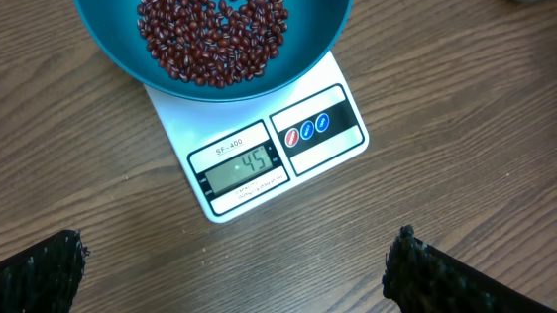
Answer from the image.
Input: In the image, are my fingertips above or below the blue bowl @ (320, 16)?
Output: below
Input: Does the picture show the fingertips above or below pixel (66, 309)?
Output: above
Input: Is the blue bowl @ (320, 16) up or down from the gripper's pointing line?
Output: up
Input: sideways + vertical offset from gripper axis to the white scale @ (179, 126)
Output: left by 4.8cm and down by 3.3cm
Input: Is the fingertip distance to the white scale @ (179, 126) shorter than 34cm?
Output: yep
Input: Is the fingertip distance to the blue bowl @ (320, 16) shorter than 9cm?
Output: nope
